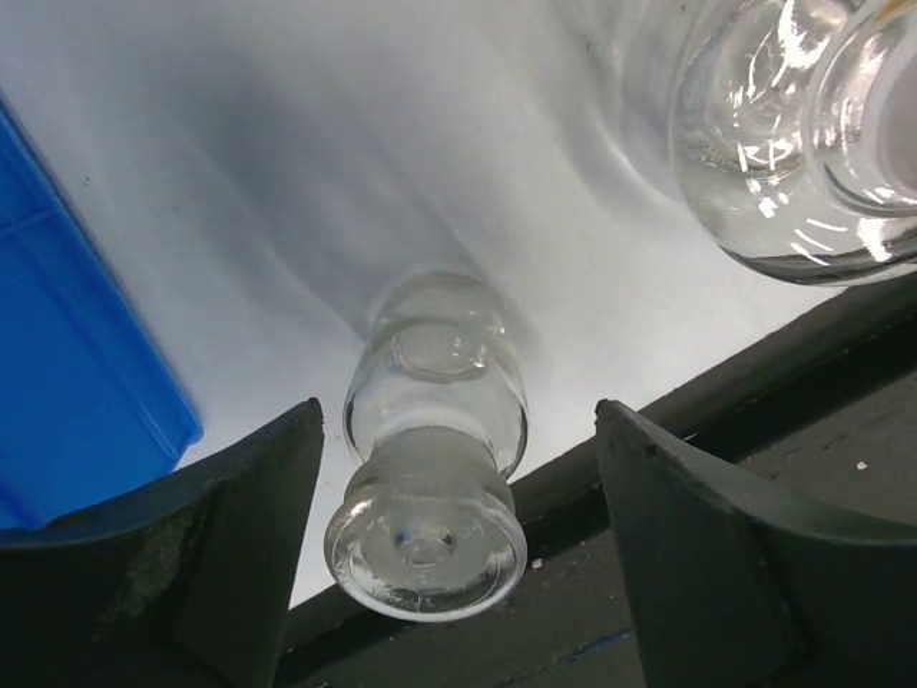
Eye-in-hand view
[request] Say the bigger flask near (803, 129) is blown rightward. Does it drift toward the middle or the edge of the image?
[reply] the edge
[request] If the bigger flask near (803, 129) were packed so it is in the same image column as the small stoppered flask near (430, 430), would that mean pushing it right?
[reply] no
